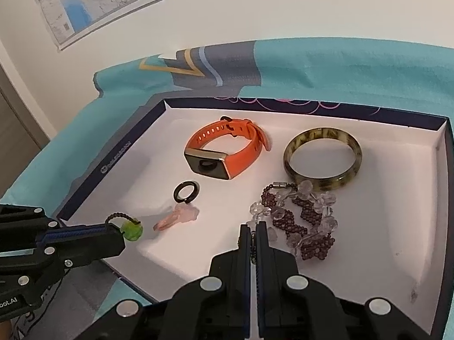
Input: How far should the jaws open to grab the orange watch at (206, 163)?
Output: The orange watch at (206, 163) is approximately 6.9 centimetres in width.
